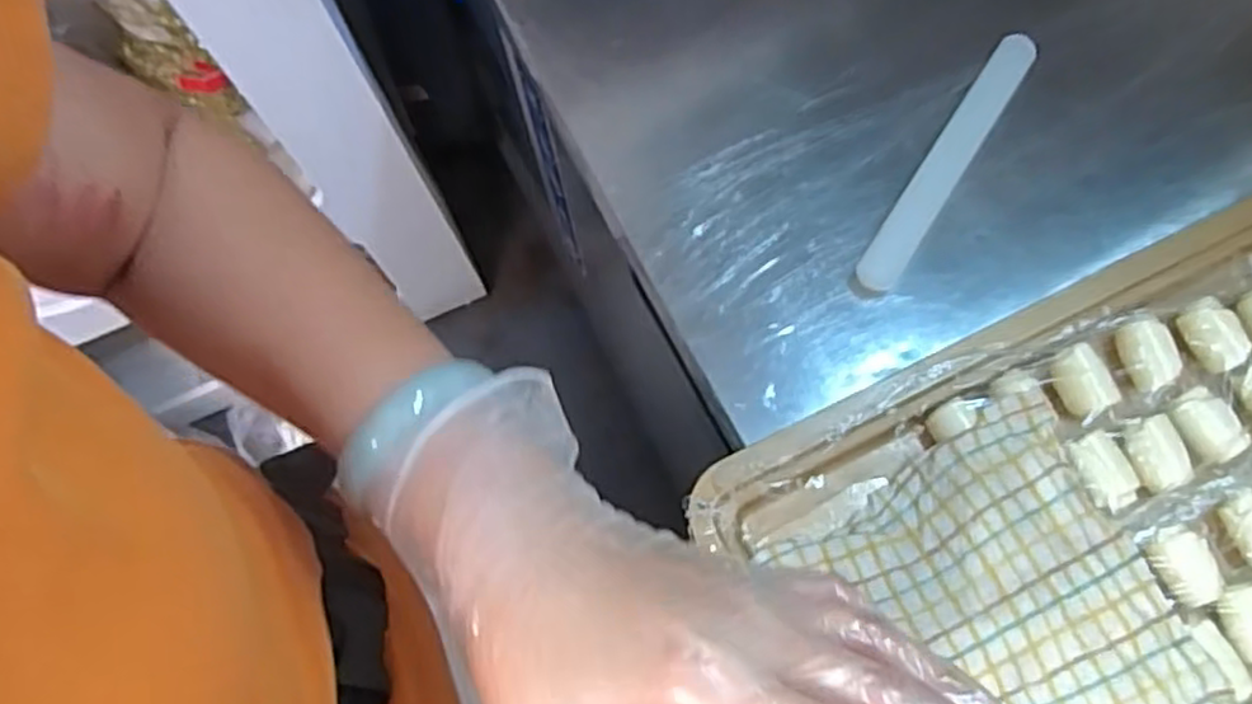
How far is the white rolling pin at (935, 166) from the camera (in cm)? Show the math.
Opposite edges: (1025, 34), (864, 295)
Physical span ≈ 20.8 cm
Apparent span = √((1025 − 864)² + (295 − 34)²) = 307 px
Focal length ≈ 880 px
Distance from the camera = focal length × physical span / apparent span = 880 × 20.8 / 307 = 59.6 cm
